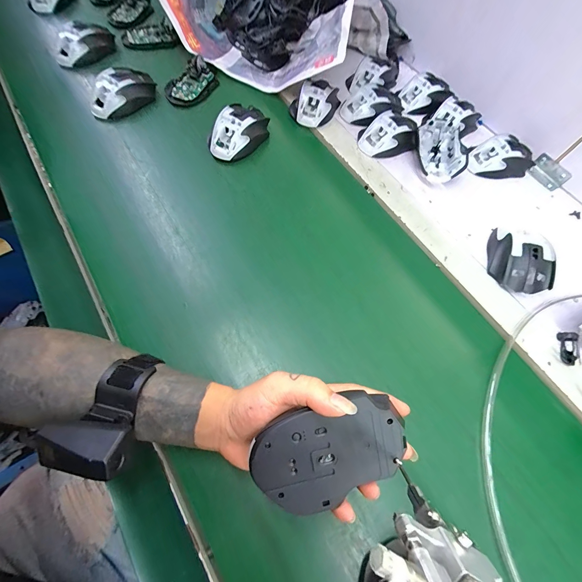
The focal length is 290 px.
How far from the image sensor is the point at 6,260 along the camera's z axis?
616mm

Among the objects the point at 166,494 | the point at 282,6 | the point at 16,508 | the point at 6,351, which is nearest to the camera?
the point at 6,351

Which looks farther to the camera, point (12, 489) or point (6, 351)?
point (12, 489)

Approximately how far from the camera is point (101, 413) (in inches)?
9.19

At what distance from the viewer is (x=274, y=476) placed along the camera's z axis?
0.208 metres

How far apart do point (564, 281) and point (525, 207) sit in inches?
5.59

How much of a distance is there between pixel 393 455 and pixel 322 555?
15.2cm

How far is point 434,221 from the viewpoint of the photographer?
0.438 meters

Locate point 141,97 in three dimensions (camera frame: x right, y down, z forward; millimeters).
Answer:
(-248, -322, 483)

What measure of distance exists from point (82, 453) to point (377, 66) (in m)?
0.703

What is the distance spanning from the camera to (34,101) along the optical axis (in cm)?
61.0

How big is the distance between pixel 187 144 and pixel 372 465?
0.494 metres

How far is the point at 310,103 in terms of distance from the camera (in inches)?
19.44

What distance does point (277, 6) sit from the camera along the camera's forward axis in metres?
0.575

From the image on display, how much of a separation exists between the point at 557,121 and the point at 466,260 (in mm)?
284

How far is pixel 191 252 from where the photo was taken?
39.0 cm

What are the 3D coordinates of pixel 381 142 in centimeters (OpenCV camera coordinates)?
(14.9, -24.3, 47.8)

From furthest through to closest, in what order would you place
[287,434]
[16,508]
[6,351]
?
[16,508] → [6,351] → [287,434]

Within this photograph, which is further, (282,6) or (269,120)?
(282,6)

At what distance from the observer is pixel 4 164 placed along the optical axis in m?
0.440

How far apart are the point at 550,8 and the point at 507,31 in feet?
0.185

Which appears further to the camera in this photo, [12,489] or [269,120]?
[269,120]

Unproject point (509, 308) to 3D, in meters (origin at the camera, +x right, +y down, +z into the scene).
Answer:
(0.289, 0.023, 0.385)
